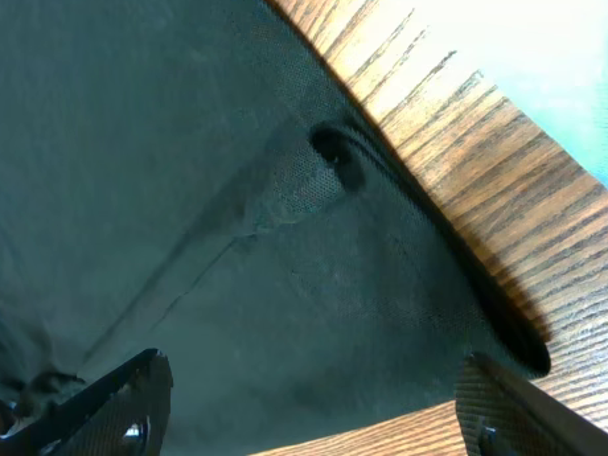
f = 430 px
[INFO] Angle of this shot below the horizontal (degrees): 46 deg
